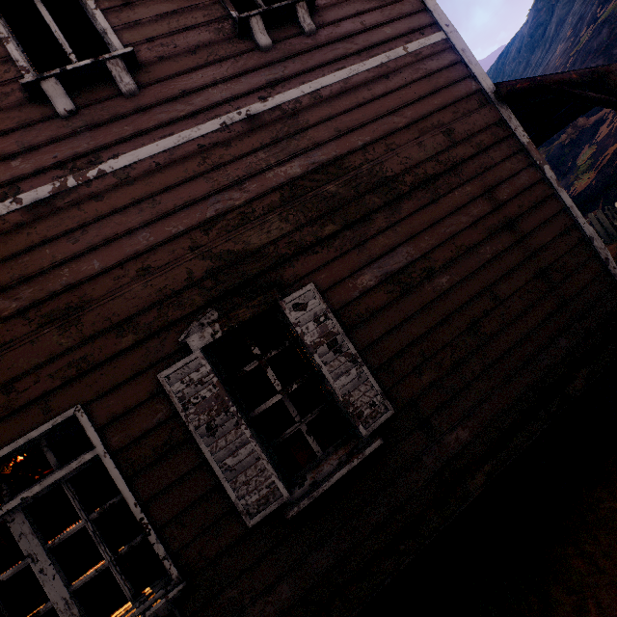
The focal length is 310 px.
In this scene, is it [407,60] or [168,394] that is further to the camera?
[407,60]

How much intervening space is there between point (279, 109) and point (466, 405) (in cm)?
344

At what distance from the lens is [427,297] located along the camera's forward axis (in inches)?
120

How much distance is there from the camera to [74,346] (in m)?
2.38

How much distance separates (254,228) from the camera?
2.82 m

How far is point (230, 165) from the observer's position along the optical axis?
2906 mm

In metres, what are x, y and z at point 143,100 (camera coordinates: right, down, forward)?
(-1.52, -1.91, 2.83)

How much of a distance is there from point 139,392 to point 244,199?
188cm

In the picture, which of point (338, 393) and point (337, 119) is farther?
point (337, 119)

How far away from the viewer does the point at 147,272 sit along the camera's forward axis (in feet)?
8.50

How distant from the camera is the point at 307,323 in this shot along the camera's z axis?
107 inches

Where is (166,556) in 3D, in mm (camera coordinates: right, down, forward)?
(-1025, 1789, 2223)

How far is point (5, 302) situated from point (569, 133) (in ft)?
71.3

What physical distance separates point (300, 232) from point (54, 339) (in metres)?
2.17

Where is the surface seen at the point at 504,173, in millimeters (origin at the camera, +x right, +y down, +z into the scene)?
(2256, -1557, 3547)

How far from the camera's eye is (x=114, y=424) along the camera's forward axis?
7.70ft

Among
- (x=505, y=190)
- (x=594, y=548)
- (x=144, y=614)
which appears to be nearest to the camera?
(x=144, y=614)

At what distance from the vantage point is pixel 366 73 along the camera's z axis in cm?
340

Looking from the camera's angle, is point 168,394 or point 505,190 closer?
point 168,394

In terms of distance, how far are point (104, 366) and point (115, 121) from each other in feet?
7.08

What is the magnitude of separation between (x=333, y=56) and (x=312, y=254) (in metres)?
2.29

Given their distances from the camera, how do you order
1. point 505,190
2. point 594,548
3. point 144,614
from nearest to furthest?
1. point 144,614
2. point 594,548
3. point 505,190

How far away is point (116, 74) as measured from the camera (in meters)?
2.76
